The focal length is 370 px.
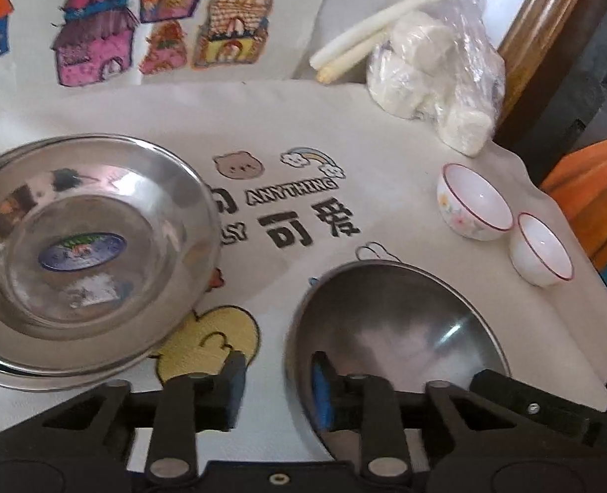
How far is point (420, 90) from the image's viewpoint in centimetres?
43.1

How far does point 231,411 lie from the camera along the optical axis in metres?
0.09

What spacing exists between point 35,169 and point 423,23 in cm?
42.6

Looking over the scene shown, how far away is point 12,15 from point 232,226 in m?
0.26

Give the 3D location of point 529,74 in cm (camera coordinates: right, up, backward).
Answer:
(37.9, 29.1, -48.7)

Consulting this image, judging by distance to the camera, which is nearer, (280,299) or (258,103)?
(280,299)

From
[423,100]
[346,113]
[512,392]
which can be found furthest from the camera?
[423,100]

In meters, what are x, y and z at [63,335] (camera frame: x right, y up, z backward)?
(-0.110, -0.040, -0.142)

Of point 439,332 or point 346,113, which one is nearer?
point 439,332

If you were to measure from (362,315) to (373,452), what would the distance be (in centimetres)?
13.3

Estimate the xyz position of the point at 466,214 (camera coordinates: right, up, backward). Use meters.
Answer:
(0.143, 0.029, -0.305)

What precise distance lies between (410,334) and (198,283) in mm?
117

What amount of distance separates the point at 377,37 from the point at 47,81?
386mm

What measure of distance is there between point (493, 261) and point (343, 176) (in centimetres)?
16.8

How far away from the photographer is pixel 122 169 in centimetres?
20.9

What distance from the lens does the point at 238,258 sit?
8.95 inches

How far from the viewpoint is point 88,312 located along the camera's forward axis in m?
0.16

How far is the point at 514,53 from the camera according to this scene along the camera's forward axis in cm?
48.9

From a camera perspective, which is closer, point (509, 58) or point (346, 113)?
point (346, 113)

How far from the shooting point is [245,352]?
18.8cm

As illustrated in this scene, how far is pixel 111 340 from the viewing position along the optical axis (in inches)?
5.54

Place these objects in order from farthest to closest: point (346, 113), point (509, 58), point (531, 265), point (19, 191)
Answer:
point (509, 58), point (346, 113), point (531, 265), point (19, 191)

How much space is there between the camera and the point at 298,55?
1.325 feet
